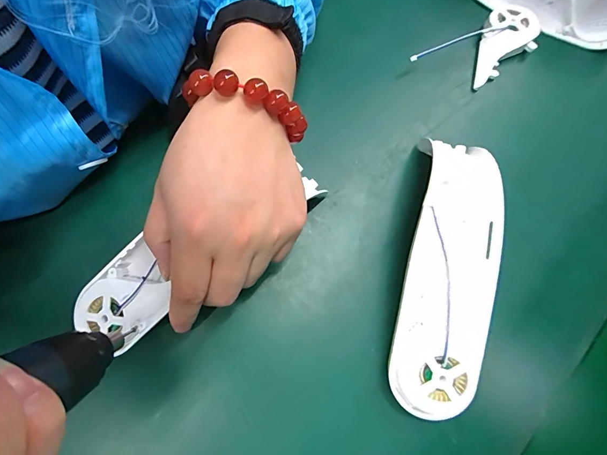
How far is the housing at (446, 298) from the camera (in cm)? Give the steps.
Edge pixels: (470, 147), (429, 421)
Physical size ≈ 19.1 cm
Size in the image = √((470 − 429)² + (421 − 147)²) = 277 px
Focal length ≈ 360 px
Distance from the camera = focal length × physical size / size in the image = 360 × 19.1 / 277 = 24.8 cm
